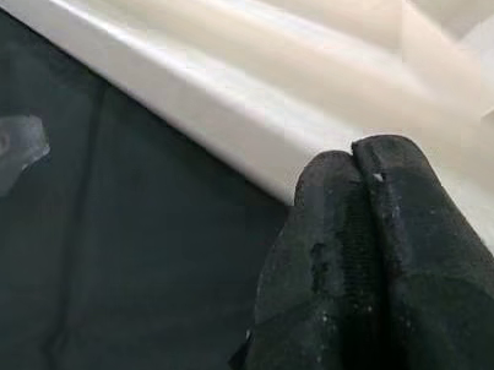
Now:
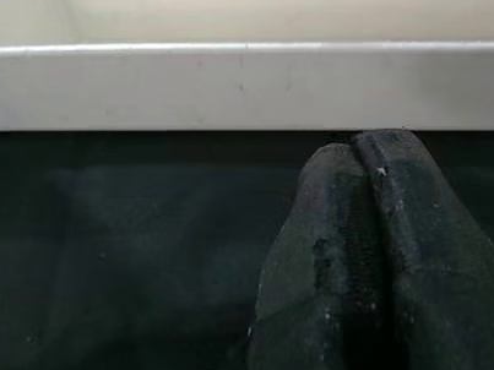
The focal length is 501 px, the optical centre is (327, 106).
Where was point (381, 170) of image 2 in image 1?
on the gripper
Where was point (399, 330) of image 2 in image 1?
on the gripper
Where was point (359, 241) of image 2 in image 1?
on the gripper
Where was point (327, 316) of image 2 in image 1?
on the gripper
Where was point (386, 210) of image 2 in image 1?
on the gripper
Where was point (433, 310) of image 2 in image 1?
on the gripper
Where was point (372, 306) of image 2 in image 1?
on the gripper
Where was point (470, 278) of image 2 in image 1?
on the gripper
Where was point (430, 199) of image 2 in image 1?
on the gripper
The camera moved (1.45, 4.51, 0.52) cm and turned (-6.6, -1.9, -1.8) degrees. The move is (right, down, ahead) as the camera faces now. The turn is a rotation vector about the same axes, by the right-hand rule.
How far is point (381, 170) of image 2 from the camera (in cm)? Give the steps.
In image 1: it moves with the camera, so can't triangulate
Estimated depth ≈ 7.5 cm
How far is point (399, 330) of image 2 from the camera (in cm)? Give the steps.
In image 1: it moves with the camera, so can't triangulate
Estimated depth ≈ 5.9 cm
